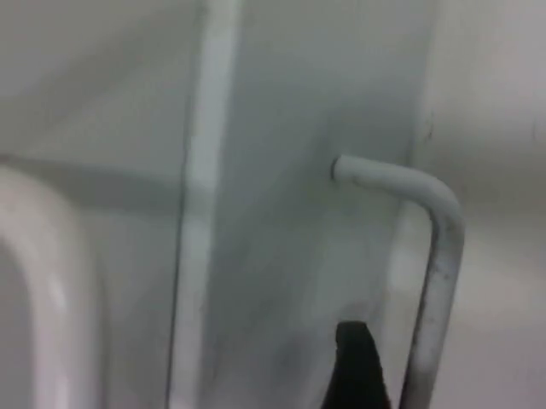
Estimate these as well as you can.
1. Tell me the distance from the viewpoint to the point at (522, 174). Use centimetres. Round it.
It's 14 centimetres away.
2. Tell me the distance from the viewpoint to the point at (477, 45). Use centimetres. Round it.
It's 15 centimetres away.
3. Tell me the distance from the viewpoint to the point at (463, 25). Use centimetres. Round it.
It's 15 centimetres away.
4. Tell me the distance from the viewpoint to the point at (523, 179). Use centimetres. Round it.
It's 14 centimetres away.
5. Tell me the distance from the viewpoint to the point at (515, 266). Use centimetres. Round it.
It's 15 centimetres away.
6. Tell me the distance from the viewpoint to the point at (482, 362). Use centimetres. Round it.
It's 16 centimetres away.
